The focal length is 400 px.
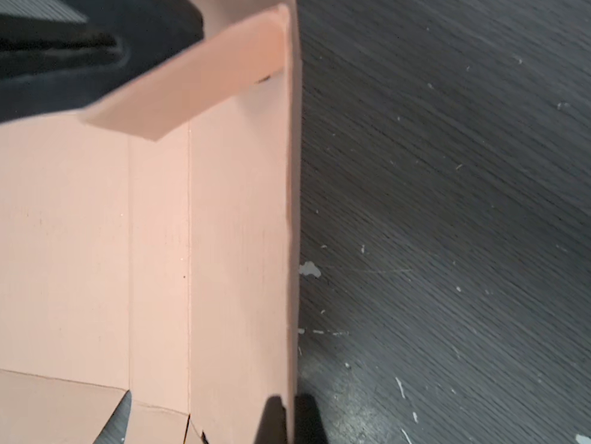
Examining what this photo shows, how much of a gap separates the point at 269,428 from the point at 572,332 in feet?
0.506

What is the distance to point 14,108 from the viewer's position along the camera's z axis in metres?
0.079

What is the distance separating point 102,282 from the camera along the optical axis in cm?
21.8

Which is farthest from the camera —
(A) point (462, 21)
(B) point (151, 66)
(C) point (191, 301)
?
(C) point (191, 301)

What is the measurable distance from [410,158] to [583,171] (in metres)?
0.071

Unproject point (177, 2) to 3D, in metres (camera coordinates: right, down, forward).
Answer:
(-0.025, -0.043, 0.080)

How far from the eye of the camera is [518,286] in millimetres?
180

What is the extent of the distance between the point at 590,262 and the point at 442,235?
6.0 centimetres

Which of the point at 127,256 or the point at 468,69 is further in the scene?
the point at 127,256

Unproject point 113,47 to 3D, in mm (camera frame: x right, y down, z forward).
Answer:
(-39, -35, 84)

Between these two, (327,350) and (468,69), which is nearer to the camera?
(468,69)

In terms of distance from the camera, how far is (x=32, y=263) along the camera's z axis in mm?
227

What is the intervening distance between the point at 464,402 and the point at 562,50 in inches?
5.92

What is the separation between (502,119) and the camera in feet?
0.575

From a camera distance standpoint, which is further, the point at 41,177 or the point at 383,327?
the point at 41,177

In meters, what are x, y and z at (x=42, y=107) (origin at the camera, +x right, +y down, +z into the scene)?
(-0.052, -0.023, 0.081)

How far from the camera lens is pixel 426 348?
0.190 metres

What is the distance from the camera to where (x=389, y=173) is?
18.7 cm

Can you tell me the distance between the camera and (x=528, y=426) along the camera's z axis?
18.4cm

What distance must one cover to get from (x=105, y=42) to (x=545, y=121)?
173mm

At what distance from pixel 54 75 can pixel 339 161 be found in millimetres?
133

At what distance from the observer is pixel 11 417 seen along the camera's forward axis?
0.787 feet

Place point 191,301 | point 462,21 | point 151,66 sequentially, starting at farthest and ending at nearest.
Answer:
point 191,301, point 462,21, point 151,66
